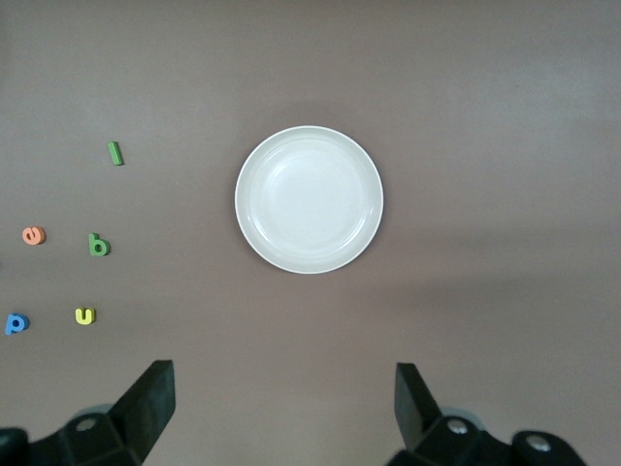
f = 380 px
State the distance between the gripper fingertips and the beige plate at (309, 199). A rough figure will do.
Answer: 15 in
